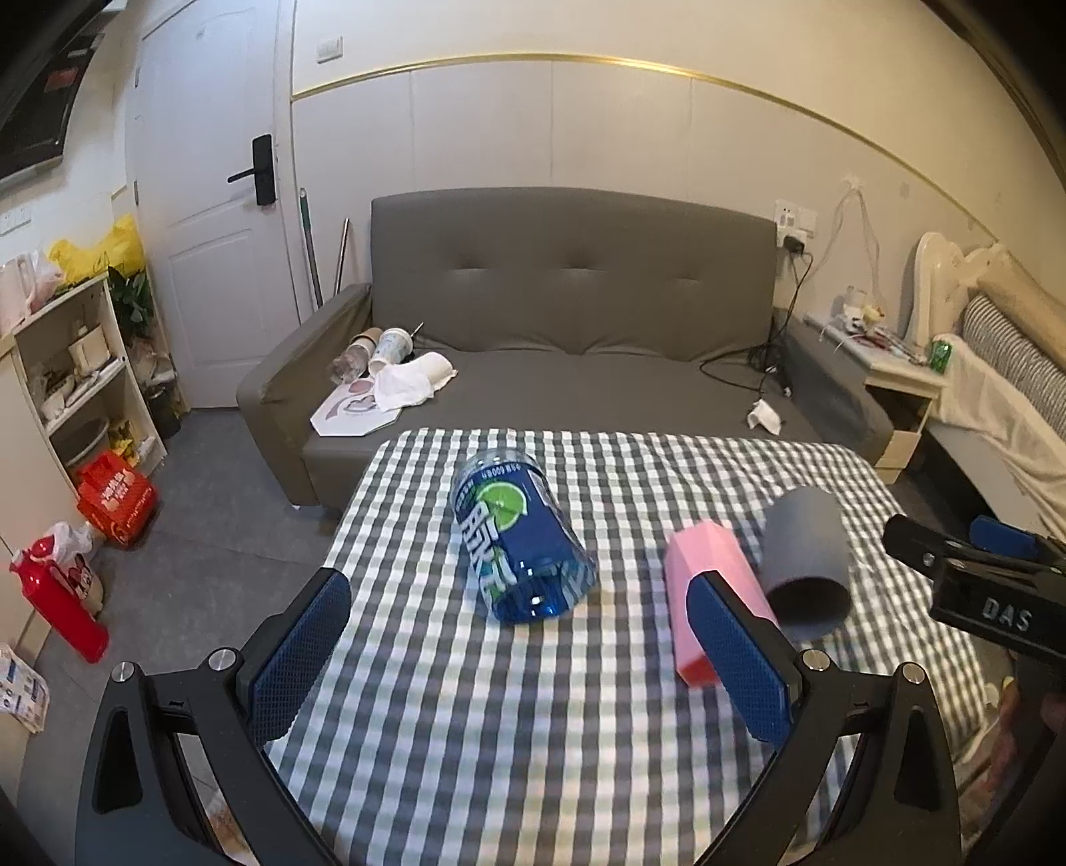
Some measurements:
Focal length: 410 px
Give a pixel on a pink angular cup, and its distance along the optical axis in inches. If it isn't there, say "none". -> column 706, row 551, 9.2 inches
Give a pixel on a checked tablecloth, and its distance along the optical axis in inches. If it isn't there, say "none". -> column 533, row 720, 7.8 inches
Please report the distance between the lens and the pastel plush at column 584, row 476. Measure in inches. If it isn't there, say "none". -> none
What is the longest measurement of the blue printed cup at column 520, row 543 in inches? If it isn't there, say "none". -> 4.8
